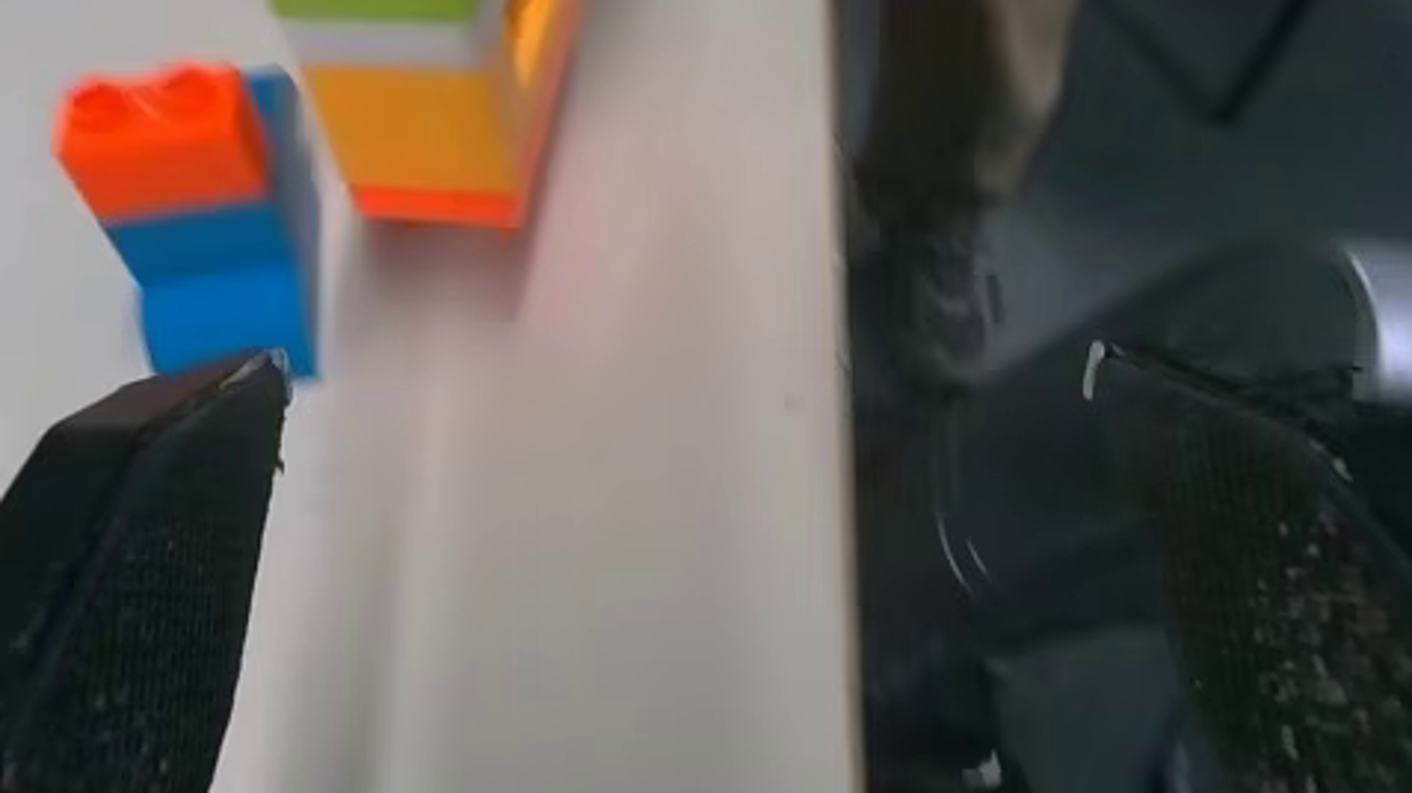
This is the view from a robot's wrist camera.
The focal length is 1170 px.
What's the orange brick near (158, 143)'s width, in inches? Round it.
1 inch.
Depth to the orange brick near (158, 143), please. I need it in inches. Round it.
7 inches.
